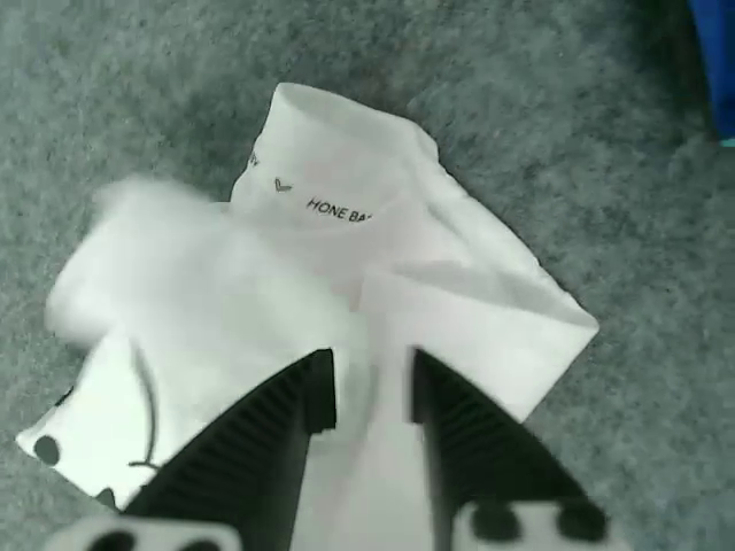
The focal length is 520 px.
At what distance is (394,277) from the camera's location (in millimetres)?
172

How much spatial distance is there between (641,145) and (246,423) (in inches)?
6.59

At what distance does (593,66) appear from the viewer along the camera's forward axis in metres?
0.187

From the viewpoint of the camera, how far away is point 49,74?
20.5 centimetres

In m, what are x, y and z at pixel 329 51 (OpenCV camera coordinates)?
(-0.014, -0.085, 0.195)

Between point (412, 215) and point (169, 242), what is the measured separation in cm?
8.4

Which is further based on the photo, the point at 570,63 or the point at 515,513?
the point at 570,63

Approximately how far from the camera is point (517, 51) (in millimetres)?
189

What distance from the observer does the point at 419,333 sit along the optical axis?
6.73 inches

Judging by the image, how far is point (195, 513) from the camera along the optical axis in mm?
80

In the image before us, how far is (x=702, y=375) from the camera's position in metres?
0.189

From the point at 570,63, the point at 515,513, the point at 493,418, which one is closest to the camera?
the point at 515,513

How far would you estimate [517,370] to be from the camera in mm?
171

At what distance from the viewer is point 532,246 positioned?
0.192m

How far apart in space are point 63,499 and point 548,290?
0.680 ft

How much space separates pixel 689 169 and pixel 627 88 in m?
0.036

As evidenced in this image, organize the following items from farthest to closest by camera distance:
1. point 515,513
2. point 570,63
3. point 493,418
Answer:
point 570,63 → point 493,418 → point 515,513

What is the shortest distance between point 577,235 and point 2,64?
0.767ft

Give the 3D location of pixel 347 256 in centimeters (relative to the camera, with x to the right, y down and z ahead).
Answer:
(-0.6, -0.7, 17.3)

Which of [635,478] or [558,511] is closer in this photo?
[558,511]

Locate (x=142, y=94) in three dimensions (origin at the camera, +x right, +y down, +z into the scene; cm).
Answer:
(-8.6, -7.0, 20.2)

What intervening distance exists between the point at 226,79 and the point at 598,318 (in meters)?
0.166
